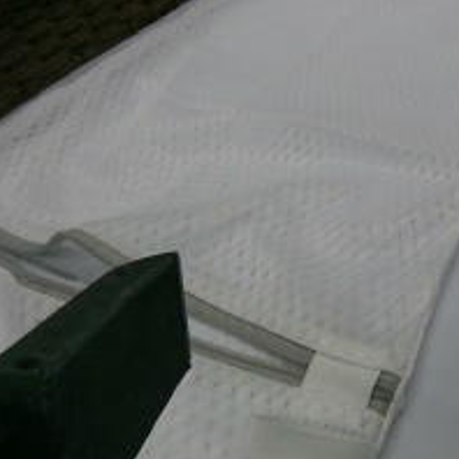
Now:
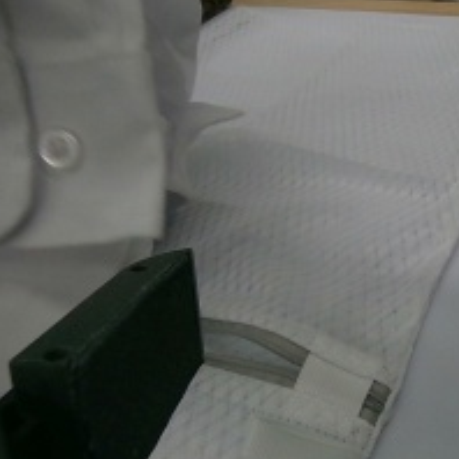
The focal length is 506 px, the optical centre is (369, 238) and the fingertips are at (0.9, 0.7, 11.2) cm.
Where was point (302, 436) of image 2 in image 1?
[310, 433]
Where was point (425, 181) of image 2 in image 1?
[436, 159]
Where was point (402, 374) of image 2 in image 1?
[412, 360]
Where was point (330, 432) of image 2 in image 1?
[338, 426]
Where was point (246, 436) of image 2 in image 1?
[252, 436]
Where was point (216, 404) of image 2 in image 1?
[218, 400]
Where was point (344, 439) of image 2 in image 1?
[353, 432]
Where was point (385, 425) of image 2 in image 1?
[398, 414]
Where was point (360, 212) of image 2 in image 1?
[368, 190]
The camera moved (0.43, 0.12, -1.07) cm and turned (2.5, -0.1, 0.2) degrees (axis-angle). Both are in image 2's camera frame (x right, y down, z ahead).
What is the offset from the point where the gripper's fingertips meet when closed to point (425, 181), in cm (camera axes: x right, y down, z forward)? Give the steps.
Match in image 1: (436, 159)
Lens distortion: small, but the parallax is too slight for a reliable depth
Depth by eye ≈ 25.8 cm
Right of the camera = (x - centre x) * depth / focal length = (425 - 369) * 25.8 / 506 = 2.9 cm
Down from the camera = (y - centre y) * depth / focal length = (181 - 238) * 25.8 / 506 = -2.9 cm
Offset = (right, down, depth) - fingertips = (2.9, -2.9, 25.8) - (0.9, 0.7, 11.2) = (2.0, -3.6, 14.6) cm
Would the fingertips close on that exact spot? no
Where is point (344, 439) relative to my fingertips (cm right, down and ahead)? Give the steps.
Match in image 1: (353, 432)
Lens distortion: small
Corrected for the turn = (353, 432) rotated by (-2.5, 0.1, -0.2) degrees = (354, 458)
Shift in y = 458 - 439 = 19 px
Pixels from centre = 458 - 238 = 220 px
Depth = (focal length * move down - pixels from centre * move ahead) / shift = (506 * 0.12 - 220 * (-1.07)) / 19 = (60.72 - (-235.4)) / 19 = 296.12 / 19 = 15.6 cm
Right of the camera = (x - centre x) * depth / focal length = (344 - 369) * 15.6 / 506 = -0.8 cm
Down from the camera = (y - centre y) * depth / focal length = (439 - 238) * 15.6 / 506 = 6.2 cm
Offset = (right, down, depth) - fingertips = (-0.8, 6.2, 15.6) - (0.9, 0.7, 11.2) = (-1.7, 5.5, 4.4) cm
Would the fingertips close on that exact spot? no
